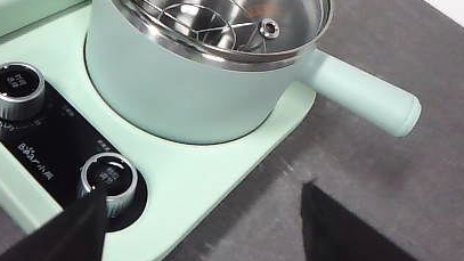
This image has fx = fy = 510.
Increasing the gripper's distance from the dial at [15, 89] requires a lateral move to the right.
The side of the image the dial at [15, 89] must move toward to reach the lid at [237, 21] is the right.
The vertical direction in the picture that takes the lid at [237, 21] to the dial at [15, 89] is down.
